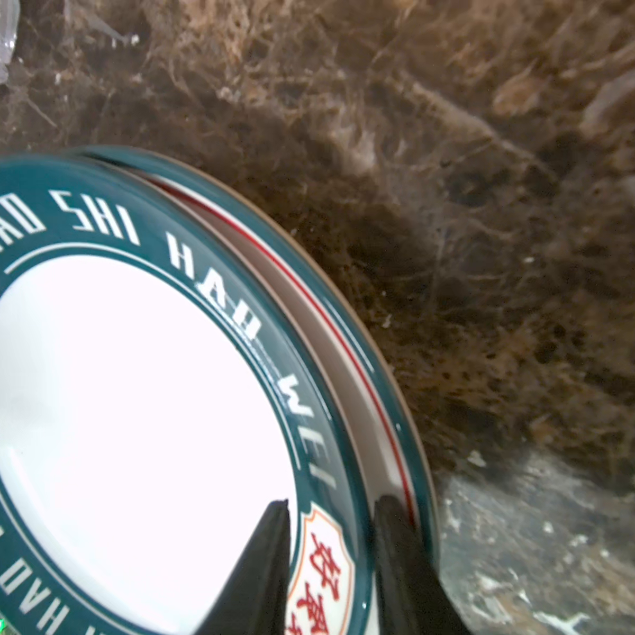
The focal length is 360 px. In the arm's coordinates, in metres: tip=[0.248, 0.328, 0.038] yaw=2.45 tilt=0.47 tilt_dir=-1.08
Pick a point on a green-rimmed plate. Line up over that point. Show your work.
Green-rimmed plate: at (147, 415)
Going straight down, the gripper lands at: (328, 518)
Offset right in the picture ~ -0.073 m
Offset up in the picture ~ 0.007 m
Picture right, in the arm's axes = (cos(yaw), sin(yaw)) = (cos(2.45), sin(2.45)) = (-0.770, 0.638)
Picture up, in the arm's axes = (-sin(yaw), cos(yaw)) = (-0.638, -0.770)
Move = offset right * picture right + offset up * picture up = -0.073 * (-0.770, 0.638) + 0.007 * (-0.638, -0.770) = (0.052, -0.052) m
Goal = tip + move = (0.248, 0.328) + (0.052, -0.052) = (0.300, 0.276) m
Distance to move = sqrt(0.052**2 + (-0.052)**2) = 0.074 m
Already lined up (within 0.02 m)? 0.074 >= 0.02, so no
